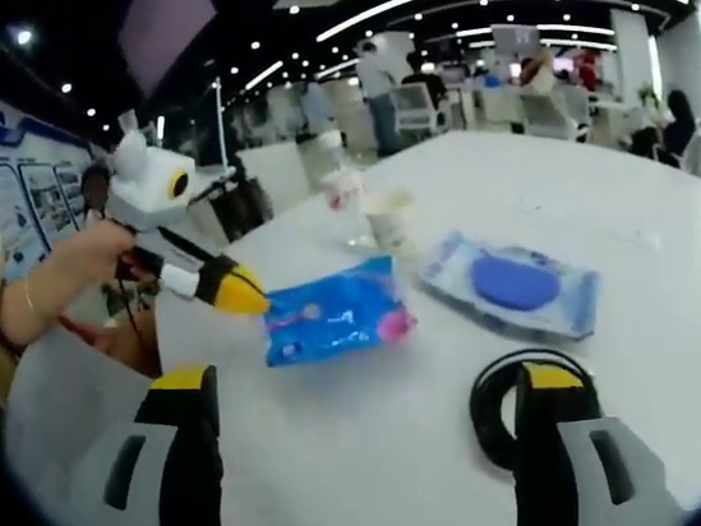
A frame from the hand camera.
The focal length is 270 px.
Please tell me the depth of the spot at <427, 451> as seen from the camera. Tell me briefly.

Roughly 16.1 cm.

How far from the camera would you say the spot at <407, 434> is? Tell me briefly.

The depth is 17.8 cm.

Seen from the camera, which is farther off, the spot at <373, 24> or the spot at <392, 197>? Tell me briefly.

The spot at <373, 24> is farther.

